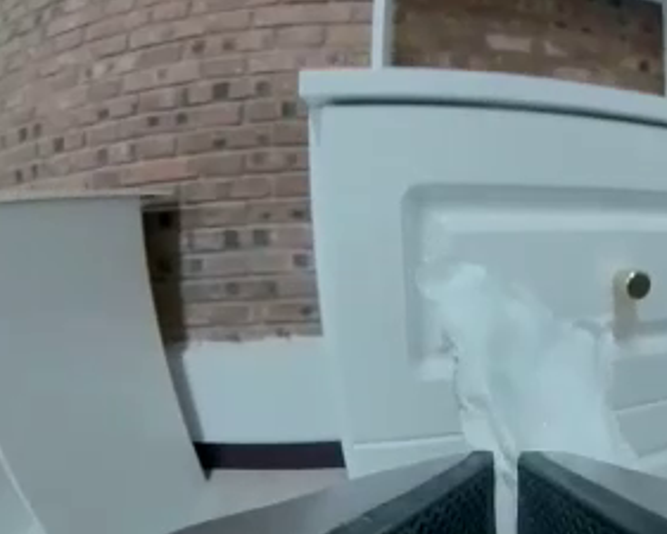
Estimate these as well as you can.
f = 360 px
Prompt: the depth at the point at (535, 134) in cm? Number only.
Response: 18.3

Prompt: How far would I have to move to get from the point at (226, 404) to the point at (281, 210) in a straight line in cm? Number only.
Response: 53.8

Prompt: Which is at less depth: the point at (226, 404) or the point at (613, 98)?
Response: point at (613, 98)

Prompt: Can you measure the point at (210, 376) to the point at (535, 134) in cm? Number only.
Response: 101.3

